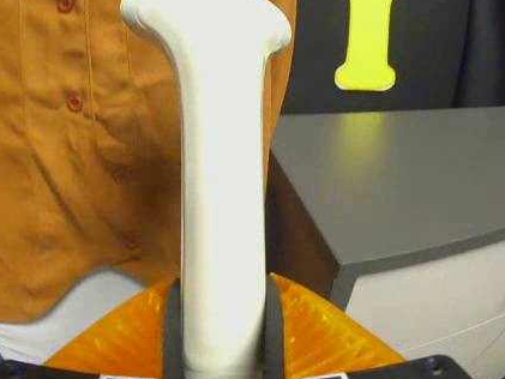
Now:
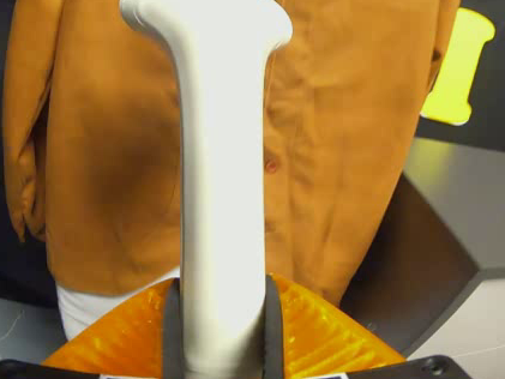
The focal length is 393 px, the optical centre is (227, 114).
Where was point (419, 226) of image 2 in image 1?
[292, 220]
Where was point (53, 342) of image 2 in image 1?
hidden
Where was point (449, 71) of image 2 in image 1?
[359, 37]
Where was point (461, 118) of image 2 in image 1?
[385, 82]
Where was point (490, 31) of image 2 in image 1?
out of view
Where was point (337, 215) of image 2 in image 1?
hidden
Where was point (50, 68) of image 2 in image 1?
out of view
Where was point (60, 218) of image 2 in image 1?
out of view
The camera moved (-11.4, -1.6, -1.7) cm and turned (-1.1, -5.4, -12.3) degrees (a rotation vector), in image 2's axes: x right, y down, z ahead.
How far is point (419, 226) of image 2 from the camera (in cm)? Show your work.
In image 1: (292, 220)
Lens distortion: too large to triangulate
Estimated depth ≈ 31.2 cm
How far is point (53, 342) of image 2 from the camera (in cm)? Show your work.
In image 1: hidden, so can't triangulate
Estimated depth ≈ 96.7 cm
